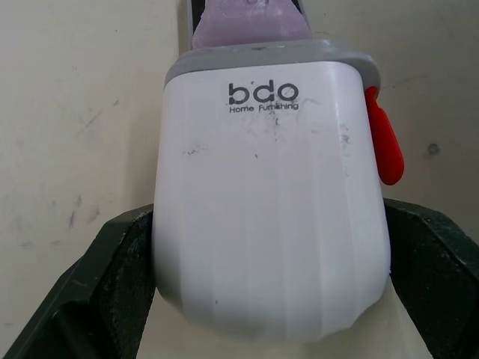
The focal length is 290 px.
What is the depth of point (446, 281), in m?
0.062
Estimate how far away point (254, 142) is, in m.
0.075
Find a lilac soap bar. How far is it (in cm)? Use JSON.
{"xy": [230, 22], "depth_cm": 10.6}
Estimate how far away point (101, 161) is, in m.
0.127
